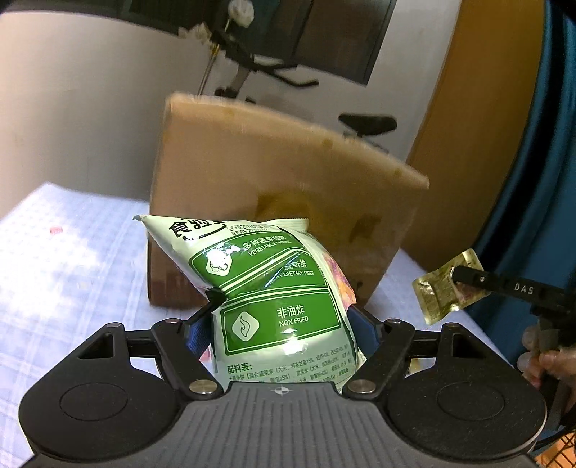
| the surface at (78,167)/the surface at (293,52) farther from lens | The surface at (293,52) |
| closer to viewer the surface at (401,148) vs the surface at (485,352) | The surface at (485,352) |
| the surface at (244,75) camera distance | 42 inches |
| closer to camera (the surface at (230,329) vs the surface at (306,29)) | The surface at (230,329) |
